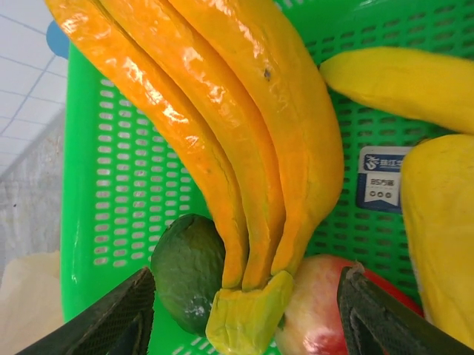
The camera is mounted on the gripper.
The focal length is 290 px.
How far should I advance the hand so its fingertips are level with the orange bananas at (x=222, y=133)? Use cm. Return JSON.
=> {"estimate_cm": 9.9}
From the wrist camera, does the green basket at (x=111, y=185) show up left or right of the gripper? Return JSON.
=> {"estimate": "left"}
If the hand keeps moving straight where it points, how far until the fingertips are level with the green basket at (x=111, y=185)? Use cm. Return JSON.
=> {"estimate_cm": 9.8}
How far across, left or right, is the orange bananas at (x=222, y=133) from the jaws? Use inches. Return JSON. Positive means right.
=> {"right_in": -0.5}
